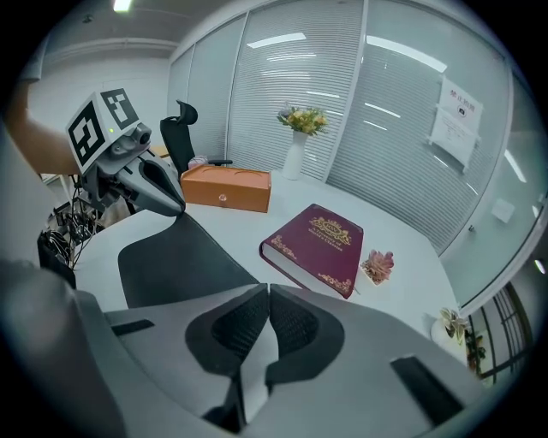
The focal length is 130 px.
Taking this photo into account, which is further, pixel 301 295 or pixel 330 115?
pixel 330 115

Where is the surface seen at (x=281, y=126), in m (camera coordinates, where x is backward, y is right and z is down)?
(-0.876, 0.080, -0.740)

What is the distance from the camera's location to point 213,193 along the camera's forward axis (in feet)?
1.04

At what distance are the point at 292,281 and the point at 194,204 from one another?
1.033ft

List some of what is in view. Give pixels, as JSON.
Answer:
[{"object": "mat", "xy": [175, 256]}]

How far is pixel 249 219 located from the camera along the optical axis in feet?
1.05

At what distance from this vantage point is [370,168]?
0.67 m

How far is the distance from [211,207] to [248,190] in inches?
4.58

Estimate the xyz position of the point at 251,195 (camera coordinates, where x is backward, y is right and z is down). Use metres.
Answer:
(-0.324, -0.050, -0.065)

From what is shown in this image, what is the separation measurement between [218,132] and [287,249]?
1.60 m

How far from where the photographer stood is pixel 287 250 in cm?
20.0

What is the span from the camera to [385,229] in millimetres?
410

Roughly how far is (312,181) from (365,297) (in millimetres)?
613

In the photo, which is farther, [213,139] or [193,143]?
[193,143]

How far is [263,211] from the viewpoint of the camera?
1.153ft

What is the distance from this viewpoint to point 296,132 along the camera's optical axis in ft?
1.70

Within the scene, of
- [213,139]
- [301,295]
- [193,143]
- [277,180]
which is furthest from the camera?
[193,143]

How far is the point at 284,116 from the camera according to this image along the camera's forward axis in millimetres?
465
